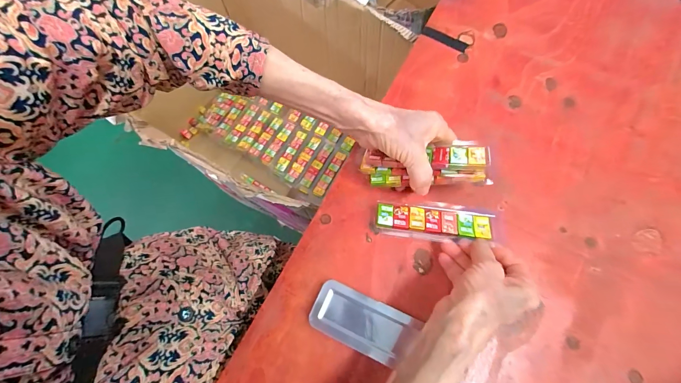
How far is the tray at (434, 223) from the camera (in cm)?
31.4
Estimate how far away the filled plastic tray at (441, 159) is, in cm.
31.7
